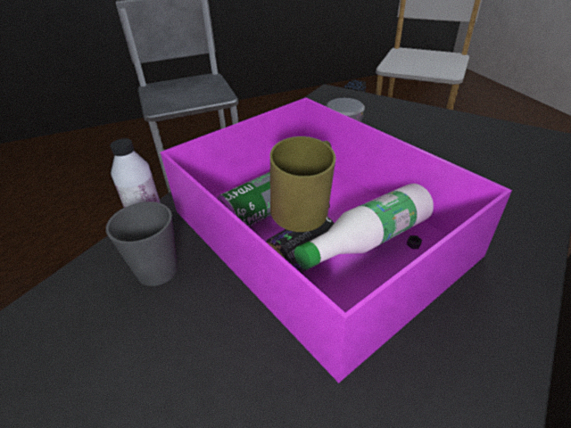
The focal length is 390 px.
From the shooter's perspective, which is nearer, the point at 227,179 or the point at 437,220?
the point at 437,220

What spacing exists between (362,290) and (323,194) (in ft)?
0.476

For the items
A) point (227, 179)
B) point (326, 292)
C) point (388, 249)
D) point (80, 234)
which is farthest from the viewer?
point (80, 234)

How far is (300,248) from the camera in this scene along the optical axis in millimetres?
467

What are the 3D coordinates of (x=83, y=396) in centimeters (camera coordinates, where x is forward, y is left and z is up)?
(43.0, 22.5, -20.3)

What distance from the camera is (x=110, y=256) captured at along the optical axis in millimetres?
598

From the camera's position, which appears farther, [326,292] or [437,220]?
[437,220]

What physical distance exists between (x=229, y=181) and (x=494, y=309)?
469mm

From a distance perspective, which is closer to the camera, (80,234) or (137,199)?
(137,199)

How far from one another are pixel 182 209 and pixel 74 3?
2272 millimetres

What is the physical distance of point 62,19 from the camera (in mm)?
2268

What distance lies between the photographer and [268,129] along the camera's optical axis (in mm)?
712

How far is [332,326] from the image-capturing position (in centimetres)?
38.3

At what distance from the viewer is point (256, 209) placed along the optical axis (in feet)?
1.965

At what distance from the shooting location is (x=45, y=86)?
244.0 cm

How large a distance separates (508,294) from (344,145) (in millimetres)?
353

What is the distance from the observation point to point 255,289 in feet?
1.705

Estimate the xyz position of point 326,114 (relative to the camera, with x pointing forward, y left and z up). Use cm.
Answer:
(70.7, -7.4, 18.2)

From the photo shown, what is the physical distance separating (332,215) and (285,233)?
0.488 feet

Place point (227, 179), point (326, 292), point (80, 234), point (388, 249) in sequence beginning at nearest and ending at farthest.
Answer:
point (326, 292) → point (388, 249) → point (227, 179) → point (80, 234)

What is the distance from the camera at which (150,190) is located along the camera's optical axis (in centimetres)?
61.0

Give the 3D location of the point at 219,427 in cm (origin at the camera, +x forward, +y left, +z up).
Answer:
(39.9, 6.8, -22.1)

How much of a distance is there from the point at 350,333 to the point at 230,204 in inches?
11.09
